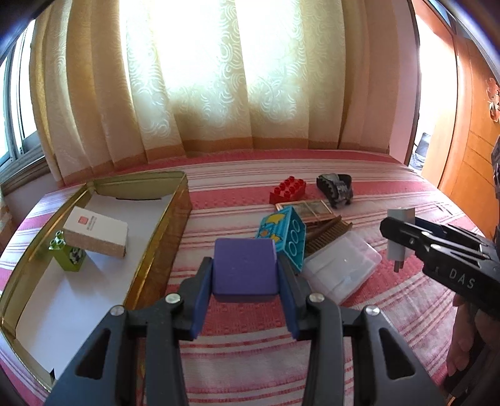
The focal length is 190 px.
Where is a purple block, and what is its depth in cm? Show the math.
Position in the image: (245, 272)
Edge pixels: (212, 270), (277, 270)
Size in the image = 277 - 212 = 65 px
Real size ≈ 3.7 cm
Depth = focal length × real size / size in the image = 190 × 3.7 / 65 = 10.8 cm
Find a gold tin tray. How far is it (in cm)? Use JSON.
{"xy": [152, 275], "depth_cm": 13.5}
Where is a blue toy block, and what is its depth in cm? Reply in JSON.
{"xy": [283, 226], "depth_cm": 16.6}
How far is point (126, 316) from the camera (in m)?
0.062
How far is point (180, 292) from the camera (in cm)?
8.2
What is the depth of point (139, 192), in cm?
26.6
